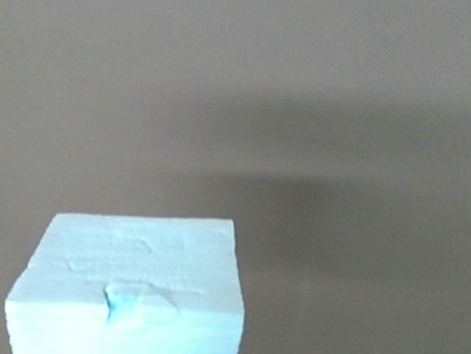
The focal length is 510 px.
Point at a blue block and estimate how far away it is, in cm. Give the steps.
Location: (124, 307)
Opposite edges: (10, 343), (236, 351)
Size in pixels = √((236 - 10)² + (351 - 343)²) = 226 px
Physical size ≈ 5.8 cm
Distance from the camera = focal length × physical size / size in pixels = 510 × 5.8 / 226 = 13.1 cm
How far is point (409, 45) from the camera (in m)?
0.333
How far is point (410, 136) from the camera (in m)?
0.360
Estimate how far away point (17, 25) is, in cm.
34.8
